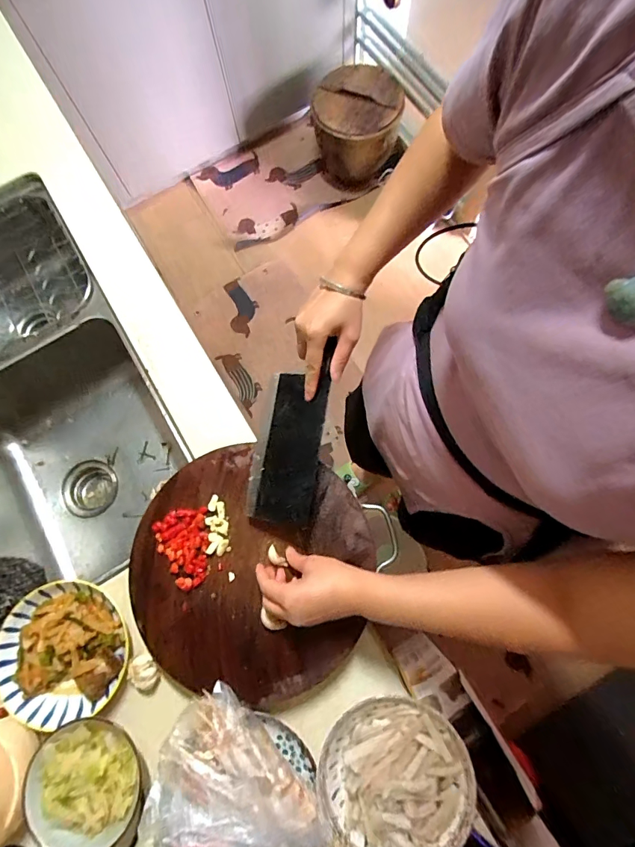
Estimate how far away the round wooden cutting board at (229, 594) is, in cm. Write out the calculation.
Opposite edges: (251, 443), (252, 708)
Actual size ~ 34.8 cm
Size in the image = sqrt((252 - 251)**2 + (708 - 443)**2) = 265 px
Focal length ~ 420 px
Depth = focal length * actual size / size in the image = 420 * 34.8 / 265 = 55.2 cm
